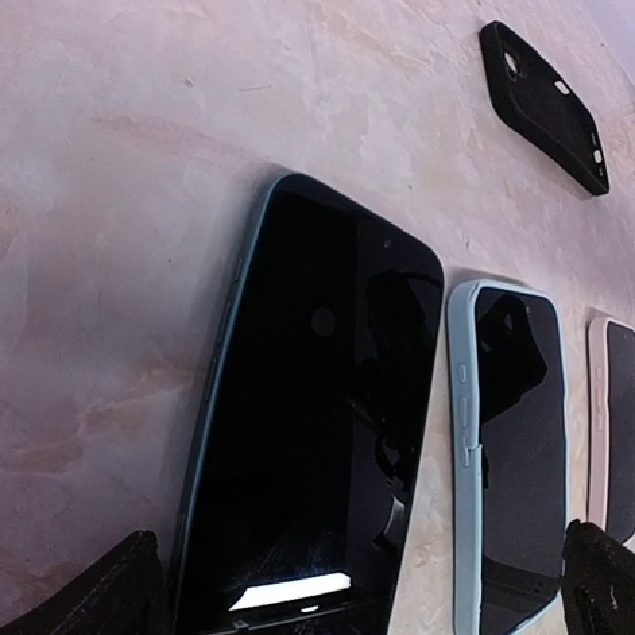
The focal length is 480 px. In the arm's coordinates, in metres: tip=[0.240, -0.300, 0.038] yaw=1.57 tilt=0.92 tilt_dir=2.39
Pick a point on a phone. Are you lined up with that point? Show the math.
Phone: pixel (298, 488)
Going straight down, the gripper lands at: (288, 534)
Gap right in the image ≈ 0.004 m
Gap up in the image ≈ 0.012 m
Image right, in the arm's axes = (cos(yaw), sin(yaw)) = (cos(1.57), sin(1.57)) = (0.001, 1.000)
Image up, in the arm's axes = (-sin(yaw), cos(yaw)) = (-1.000, 0.001)
Move = gap right · image right + gap up · image up = 0.004 · (0.001, 1.000) + 0.012 · (-1.000, 0.001) = (-0.012, 0.004) m
Target = tip + move = (0.240, -0.300) + (-0.012, 0.004) = (0.228, -0.296) m
Distance to move = √((-0.012)² + 0.004²) = 0.013 m
Lined up (within 0.02 m)? 0.013 < 0.02, so yes
